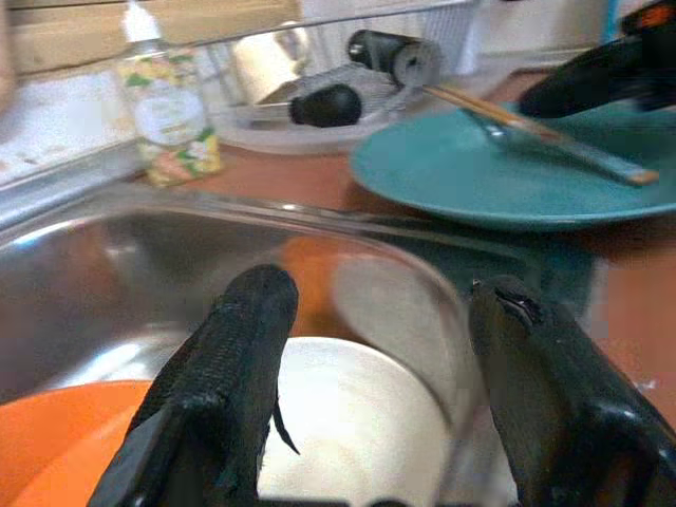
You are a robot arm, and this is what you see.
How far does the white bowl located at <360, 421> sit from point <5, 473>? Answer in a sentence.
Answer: A straight line from point <5, 473> to the white bowl located at <360, 421> would be 21.7 centimetres long.
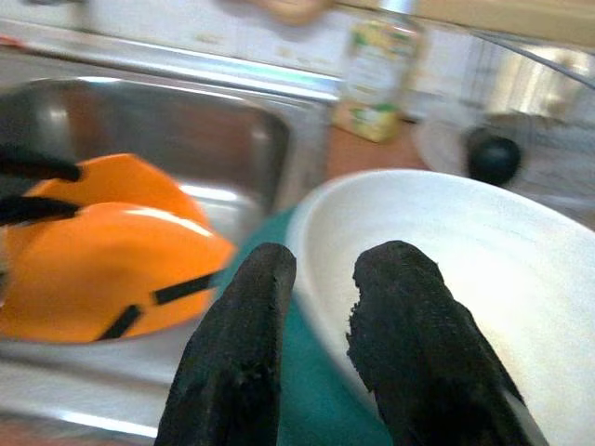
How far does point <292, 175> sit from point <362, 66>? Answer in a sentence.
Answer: A straight line from point <362, 66> to point <292, 175> would be 15.7 centimetres long.
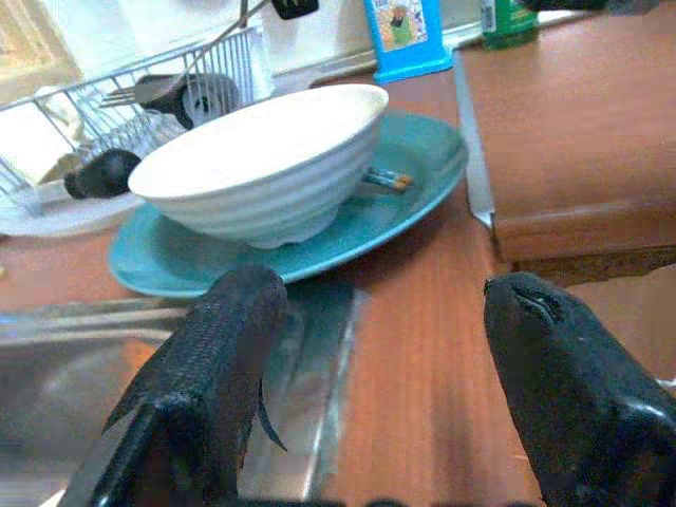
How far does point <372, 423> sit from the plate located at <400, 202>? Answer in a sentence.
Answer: A straight line from the plate located at <400, 202> to point <372, 423> would be 15.1 centimetres long.
